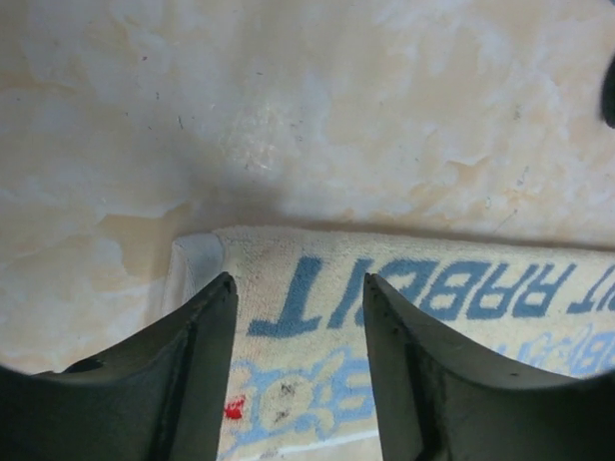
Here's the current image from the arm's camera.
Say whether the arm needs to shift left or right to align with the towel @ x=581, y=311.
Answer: Right.
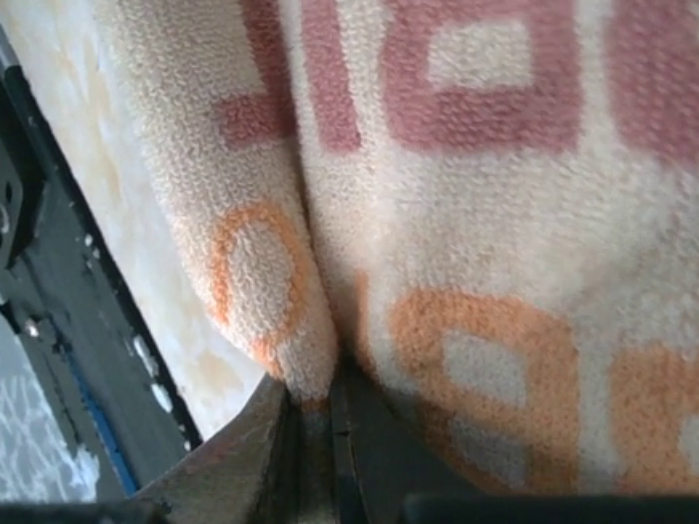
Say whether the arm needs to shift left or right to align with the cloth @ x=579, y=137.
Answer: Right.
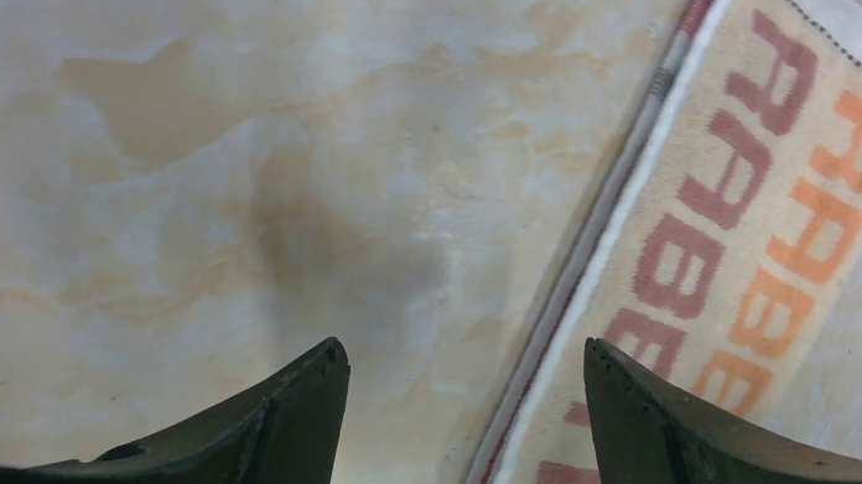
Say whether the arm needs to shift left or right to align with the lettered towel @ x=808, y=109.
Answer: Right.
